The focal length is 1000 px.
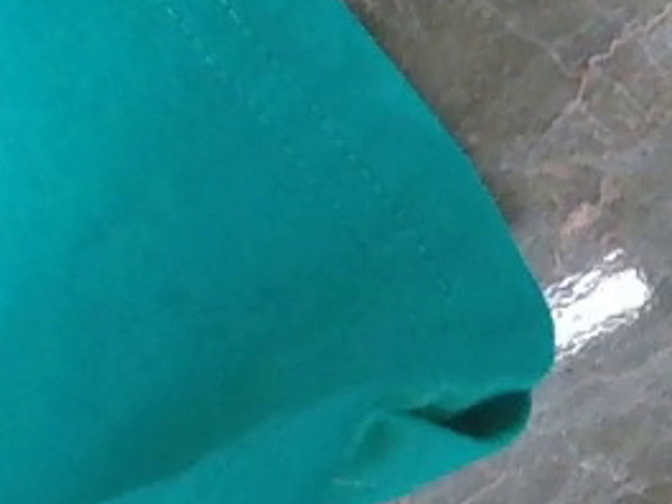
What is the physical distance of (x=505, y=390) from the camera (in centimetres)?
13.7

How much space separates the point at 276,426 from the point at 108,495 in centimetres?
4.5

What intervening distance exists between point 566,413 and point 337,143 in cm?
5.5

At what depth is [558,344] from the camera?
0.146 m

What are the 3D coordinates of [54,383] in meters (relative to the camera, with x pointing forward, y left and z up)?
(0.154, 0.044, -0.021)

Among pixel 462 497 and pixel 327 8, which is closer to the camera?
pixel 327 8

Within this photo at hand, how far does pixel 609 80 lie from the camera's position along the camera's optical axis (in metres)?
0.129

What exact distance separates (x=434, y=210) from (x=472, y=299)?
0.014 meters

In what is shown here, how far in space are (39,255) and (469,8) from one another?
0.232 feet

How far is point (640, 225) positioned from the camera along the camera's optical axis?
0.137 meters

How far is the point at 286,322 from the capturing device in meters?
0.146

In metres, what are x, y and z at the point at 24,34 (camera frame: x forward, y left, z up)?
(0.131, 0.041, 0.029)

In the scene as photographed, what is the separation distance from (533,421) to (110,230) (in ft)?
0.228

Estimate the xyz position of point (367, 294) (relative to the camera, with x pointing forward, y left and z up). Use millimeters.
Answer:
(142, -4, -6)

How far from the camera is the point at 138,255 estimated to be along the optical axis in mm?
144

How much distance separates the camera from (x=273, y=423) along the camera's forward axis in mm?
134

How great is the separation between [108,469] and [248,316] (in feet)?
0.124

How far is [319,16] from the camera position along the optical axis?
12.8cm

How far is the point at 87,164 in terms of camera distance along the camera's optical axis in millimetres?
139

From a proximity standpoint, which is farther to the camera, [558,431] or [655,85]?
[558,431]
